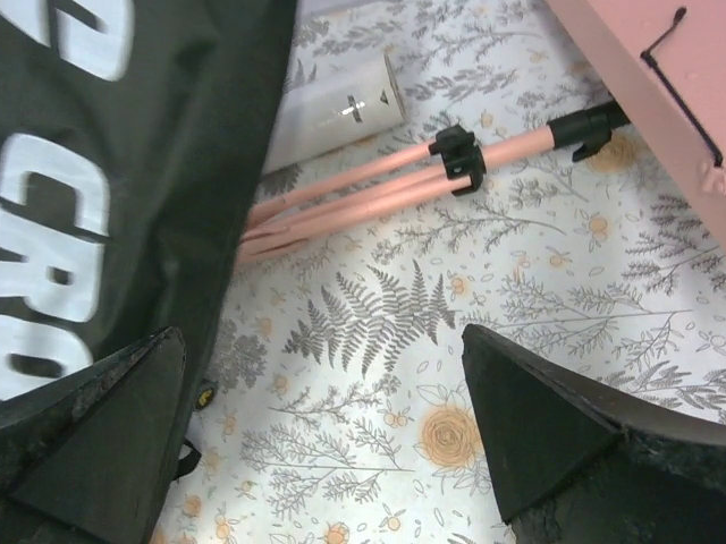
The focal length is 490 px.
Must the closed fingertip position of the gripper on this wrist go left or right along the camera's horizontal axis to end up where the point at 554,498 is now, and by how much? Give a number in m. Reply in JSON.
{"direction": "right", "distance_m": 0.048}

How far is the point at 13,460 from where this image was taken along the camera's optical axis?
0.07m

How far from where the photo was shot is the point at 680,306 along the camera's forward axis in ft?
1.19

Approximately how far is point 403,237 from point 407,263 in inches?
1.02

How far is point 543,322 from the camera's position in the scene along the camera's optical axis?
388 mm

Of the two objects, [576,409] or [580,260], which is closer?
[576,409]

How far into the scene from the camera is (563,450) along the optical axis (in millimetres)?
90

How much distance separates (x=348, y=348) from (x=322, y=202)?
150 mm

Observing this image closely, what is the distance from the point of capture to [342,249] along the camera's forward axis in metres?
0.47

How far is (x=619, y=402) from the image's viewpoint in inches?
3.58

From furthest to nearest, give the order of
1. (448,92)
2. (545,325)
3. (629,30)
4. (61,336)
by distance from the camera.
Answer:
(448,92) > (545,325) > (629,30) > (61,336)

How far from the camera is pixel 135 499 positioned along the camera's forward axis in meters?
0.11

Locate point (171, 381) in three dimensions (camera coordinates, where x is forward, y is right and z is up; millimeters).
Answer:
(136, -55, -31)

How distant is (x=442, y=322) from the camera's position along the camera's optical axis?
0.41 meters

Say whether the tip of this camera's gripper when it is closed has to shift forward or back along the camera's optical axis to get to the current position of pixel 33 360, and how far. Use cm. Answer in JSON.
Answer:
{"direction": "forward", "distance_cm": 6.8}

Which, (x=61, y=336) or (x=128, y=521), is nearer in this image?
(x=128, y=521)

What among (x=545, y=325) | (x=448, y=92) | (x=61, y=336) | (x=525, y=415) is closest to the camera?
(x=525, y=415)

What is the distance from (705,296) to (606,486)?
34.9cm

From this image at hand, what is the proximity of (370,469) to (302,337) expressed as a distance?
12.9 centimetres

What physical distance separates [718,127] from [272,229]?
0.32m

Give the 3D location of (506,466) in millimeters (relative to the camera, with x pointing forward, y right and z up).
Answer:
(118, 34, -46)

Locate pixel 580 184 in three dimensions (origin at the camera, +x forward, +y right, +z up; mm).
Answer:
(416, 177, 72)

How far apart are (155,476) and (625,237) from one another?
0.38 meters

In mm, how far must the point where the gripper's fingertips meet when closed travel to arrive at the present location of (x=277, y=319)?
322

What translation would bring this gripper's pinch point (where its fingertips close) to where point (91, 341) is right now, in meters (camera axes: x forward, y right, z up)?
(0.070, -0.114, -0.013)

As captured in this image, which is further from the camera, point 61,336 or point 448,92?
point 448,92

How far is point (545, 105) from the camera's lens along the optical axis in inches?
17.75
